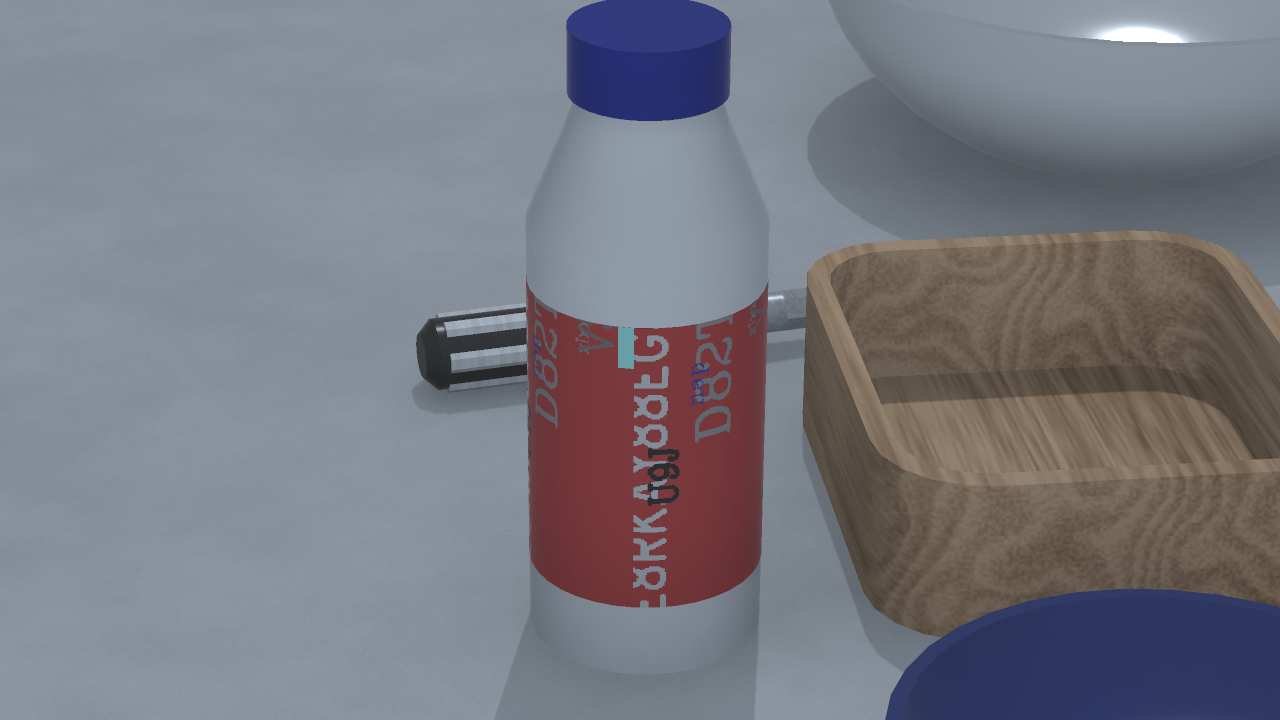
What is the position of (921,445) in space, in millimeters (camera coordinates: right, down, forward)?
(62, 19, 660)

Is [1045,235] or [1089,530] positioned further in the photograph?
[1045,235]

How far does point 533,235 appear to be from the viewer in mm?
555

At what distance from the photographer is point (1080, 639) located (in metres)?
0.56

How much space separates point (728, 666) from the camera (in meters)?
0.58

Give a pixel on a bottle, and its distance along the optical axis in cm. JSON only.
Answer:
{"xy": [646, 350], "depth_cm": 55.0}

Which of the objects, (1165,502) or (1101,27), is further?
(1101,27)

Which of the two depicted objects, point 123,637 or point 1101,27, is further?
point 1101,27

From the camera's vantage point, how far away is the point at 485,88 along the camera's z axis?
2.826 ft

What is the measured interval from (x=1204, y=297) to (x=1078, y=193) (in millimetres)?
119

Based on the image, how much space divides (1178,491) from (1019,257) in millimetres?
111

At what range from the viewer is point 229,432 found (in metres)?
0.67

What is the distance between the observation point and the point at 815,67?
0.88m

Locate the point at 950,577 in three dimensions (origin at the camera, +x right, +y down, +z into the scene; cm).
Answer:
(6.1, 4.2, 58.7)

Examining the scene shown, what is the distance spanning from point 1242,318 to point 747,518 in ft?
0.47

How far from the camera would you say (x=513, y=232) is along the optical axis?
2.526ft

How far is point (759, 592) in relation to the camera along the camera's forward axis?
23.47 inches

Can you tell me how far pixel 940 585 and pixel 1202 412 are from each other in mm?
114
